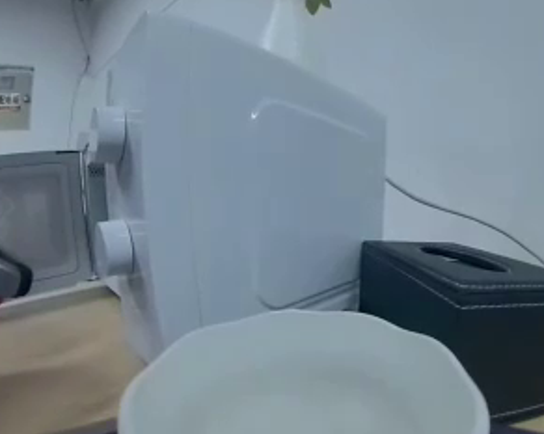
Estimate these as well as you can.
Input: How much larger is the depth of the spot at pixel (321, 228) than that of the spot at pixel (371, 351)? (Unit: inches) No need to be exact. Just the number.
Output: 6
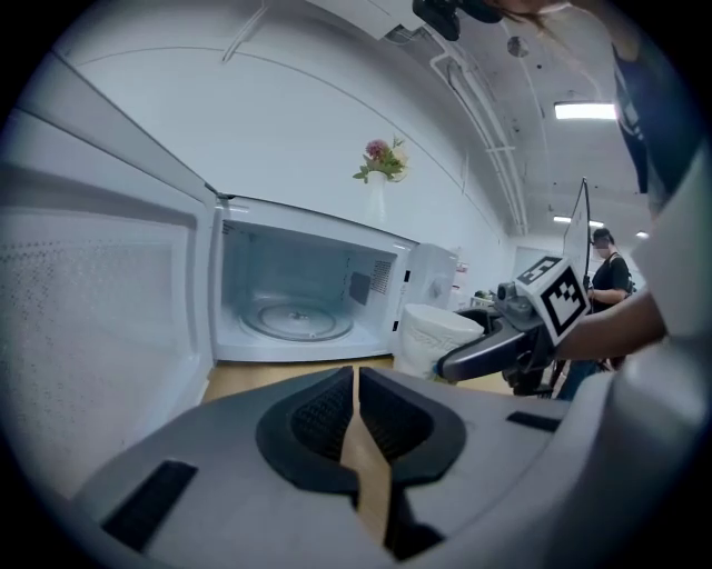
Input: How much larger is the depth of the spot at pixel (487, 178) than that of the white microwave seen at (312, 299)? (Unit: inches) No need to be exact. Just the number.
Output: 64
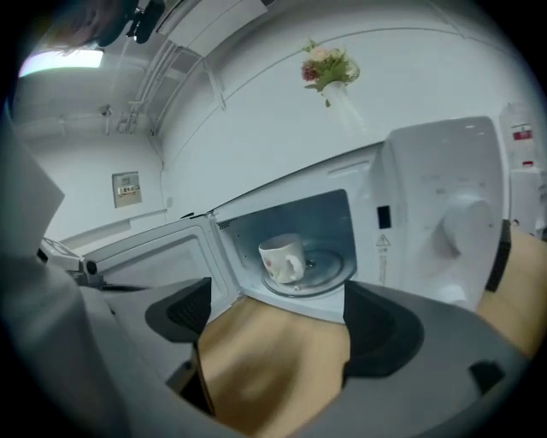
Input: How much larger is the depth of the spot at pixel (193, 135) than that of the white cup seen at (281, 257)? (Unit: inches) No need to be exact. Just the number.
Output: 42
